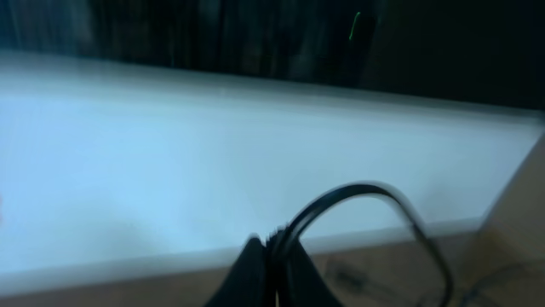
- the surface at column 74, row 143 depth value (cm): 40.6
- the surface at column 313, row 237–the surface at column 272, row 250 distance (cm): 62.5
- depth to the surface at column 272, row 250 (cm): 8.3
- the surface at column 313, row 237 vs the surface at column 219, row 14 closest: surface at column 219, row 14
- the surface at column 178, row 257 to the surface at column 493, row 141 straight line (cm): 84.4
